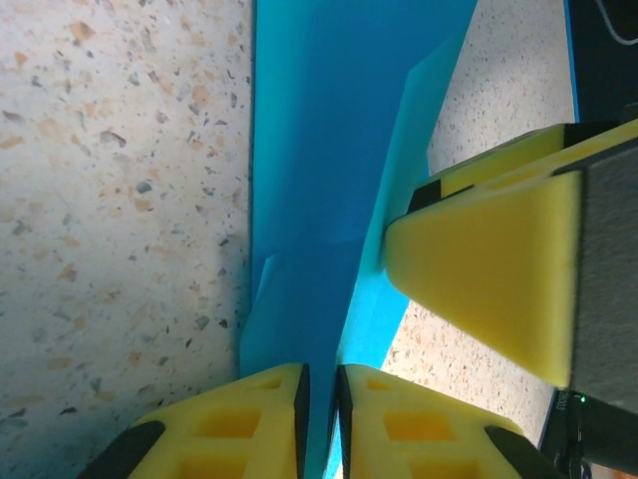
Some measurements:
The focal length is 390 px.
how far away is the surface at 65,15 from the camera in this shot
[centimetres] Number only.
7

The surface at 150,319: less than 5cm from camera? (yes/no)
No

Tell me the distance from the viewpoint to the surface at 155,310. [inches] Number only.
3

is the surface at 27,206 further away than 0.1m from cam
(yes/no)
No

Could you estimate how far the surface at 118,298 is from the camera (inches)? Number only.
3

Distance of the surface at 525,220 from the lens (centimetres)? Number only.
6

